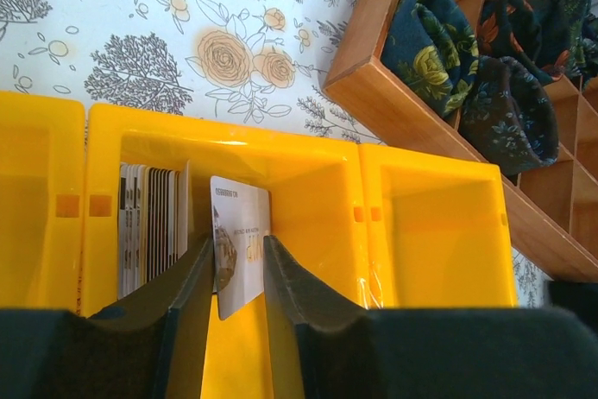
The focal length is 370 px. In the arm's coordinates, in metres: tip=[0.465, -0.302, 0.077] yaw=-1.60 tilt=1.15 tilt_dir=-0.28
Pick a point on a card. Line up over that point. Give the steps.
Card: at (239, 200)
Spot straight below the gripper: (237, 242)
Gap right in the image ≈ 0.004 m
Gap up in the image ≈ 0.019 m
Image right, in the arm's axes = (cos(yaw), sin(yaw)) = (cos(-1.60), sin(-1.60)) = (-0.029, -1.000)
Image up, in the arm's axes = (-sin(yaw), cos(yaw)) = (1.000, -0.029)
Move = gap right × image right + gap up × image up = 0.004 × (-0.029, -1.000) + 0.019 × (1.000, -0.029) = (0.019, -0.005) m
New position = tip + move = (0.465, -0.302) + (0.019, -0.005) = (0.484, -0.307) m
Length of the move = √(0.019² + (-0.005)²) = 0.01965 m
Already lined up (within 0.02 m)? 0.01965 < 0.02, so yes
